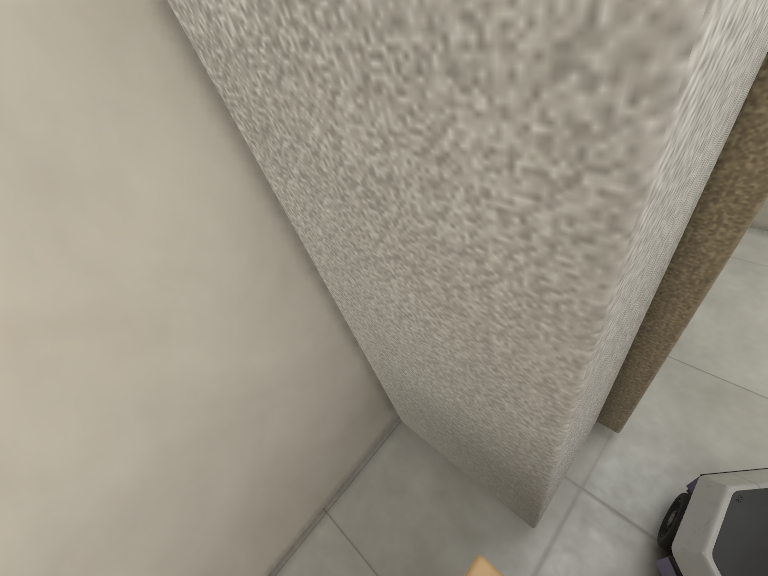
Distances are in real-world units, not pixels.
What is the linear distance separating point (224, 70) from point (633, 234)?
474mm

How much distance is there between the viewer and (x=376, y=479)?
1.289 meters

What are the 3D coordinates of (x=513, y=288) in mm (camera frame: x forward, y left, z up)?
(341, -123, 0)

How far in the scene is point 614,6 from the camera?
157 mm

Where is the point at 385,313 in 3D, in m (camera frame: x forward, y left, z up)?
(0.642, -0.003, -0.046)

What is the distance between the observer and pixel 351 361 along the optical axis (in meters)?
1.048

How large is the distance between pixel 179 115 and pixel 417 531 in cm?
128.2

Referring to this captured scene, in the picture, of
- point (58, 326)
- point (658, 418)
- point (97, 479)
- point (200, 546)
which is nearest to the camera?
point (58, 326)

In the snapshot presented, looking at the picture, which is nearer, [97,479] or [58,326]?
[58,326]

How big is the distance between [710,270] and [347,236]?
613mm

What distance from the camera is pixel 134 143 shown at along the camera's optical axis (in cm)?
48.7

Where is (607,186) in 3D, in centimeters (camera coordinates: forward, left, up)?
(21.3, -13.3, 6.0)

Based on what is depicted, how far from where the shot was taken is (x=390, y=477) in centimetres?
128.2

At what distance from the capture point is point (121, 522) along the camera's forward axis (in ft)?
2.310

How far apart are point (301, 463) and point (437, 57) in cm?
111.0

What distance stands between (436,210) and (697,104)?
19.0 centimetres

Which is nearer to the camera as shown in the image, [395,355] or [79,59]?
[79,59]

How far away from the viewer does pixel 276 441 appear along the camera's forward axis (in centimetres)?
94.6

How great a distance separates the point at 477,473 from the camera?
1.045m

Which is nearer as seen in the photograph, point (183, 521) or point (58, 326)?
point (58, 326)

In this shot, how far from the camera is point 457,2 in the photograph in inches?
7.89

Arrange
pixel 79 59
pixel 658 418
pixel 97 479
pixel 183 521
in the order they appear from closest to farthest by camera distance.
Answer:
1. pixel 79 59
2. pixel 97 479
3. pixel 183 521
4. pixel 658 418

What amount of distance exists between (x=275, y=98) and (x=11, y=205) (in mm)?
343
